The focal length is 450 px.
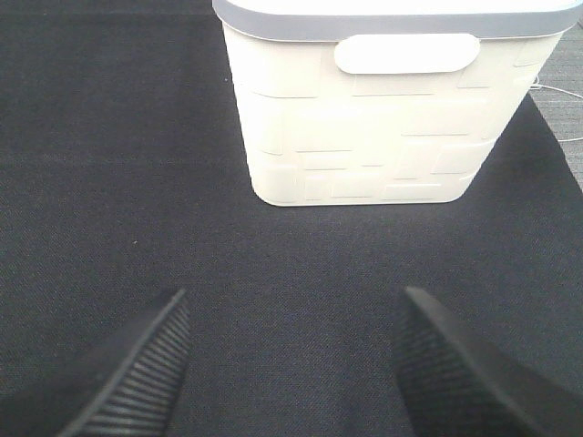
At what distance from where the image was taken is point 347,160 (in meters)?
0.384

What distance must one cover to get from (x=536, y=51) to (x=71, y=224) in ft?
1.319

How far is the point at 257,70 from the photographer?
0.301m

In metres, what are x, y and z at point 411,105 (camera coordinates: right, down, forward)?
(0.086, -0.071, 0.331)

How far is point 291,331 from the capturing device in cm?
36.6

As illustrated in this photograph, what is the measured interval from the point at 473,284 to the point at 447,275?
0.022 m

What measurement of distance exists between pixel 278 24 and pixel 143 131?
28.9cm

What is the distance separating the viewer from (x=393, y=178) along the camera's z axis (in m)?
0.409

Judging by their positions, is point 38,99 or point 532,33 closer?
point 532,33

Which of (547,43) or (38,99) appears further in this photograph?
(38,99)

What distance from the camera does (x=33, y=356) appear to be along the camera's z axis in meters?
0.350

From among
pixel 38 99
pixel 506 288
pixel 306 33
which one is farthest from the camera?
pixel 38 99

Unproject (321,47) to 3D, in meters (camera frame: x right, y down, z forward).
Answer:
(0.018, -0.096, 0.283)

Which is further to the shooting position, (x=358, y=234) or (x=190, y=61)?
(x=190, y=61)

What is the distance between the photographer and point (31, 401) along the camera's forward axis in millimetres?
77

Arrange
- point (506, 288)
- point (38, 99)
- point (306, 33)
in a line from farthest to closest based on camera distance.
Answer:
point (38, 99) > point (506, 288) > point (306, 33)

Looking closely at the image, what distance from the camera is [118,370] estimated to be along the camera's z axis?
0.087 metres

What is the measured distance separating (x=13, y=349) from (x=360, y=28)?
34.3cm

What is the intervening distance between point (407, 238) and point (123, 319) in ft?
0.843

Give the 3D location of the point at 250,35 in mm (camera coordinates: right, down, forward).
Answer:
(-24, -100, 274)

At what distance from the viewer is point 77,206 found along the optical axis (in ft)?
1.443

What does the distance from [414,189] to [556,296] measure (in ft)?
0.485

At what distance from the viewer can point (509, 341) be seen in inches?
14.40
